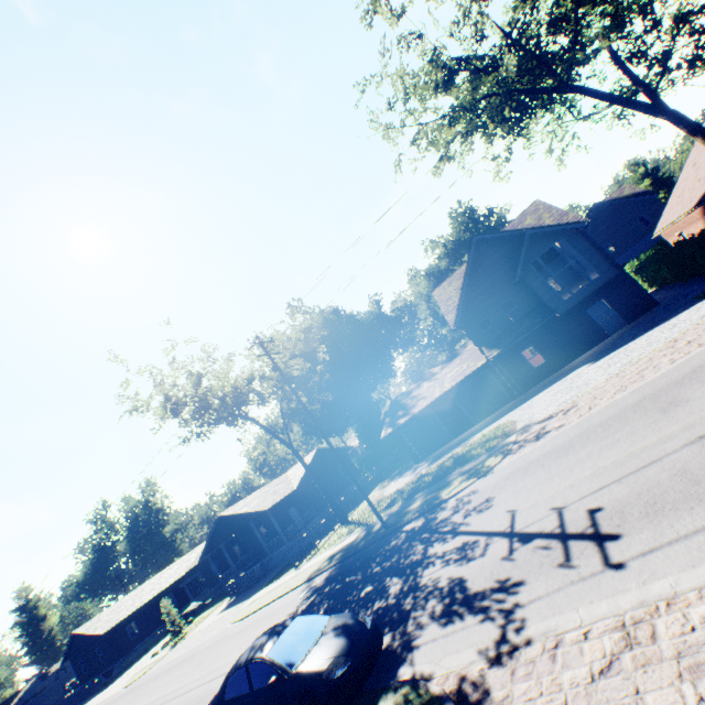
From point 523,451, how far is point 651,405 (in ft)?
16.2

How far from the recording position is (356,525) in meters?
23.4

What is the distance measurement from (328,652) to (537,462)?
28.3 ft

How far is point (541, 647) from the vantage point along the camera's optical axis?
17.3ft

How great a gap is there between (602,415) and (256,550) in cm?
3822

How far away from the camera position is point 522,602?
21.1 ft

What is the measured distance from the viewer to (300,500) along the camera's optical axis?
35500 mm

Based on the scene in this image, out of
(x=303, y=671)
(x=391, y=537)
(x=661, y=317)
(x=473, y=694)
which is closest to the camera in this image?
(x=473, y=694)

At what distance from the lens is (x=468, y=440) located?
78.6 ft

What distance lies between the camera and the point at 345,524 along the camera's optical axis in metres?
26.3

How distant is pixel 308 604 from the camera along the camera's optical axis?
49.2 ft

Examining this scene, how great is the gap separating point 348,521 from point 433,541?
15895mm

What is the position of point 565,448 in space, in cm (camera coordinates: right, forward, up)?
(689, 1140, -312)

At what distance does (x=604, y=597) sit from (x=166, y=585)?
56.2 meters

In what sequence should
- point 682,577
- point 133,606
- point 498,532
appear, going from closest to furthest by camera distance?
point 682,577
point 498,532
point 133,606

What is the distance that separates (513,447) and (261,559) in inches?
1177

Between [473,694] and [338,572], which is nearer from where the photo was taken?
[473,694]

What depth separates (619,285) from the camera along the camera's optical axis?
22812mm

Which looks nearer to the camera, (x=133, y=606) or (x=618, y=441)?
(x=618, y=441)

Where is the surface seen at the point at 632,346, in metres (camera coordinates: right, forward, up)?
(13.69, 17.22, 0.30)

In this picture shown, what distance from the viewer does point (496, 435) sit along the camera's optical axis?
19438 millimetres

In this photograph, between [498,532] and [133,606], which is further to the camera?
[133,606]

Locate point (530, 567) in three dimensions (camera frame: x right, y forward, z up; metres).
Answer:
(3.61, 7.15, -4.37)
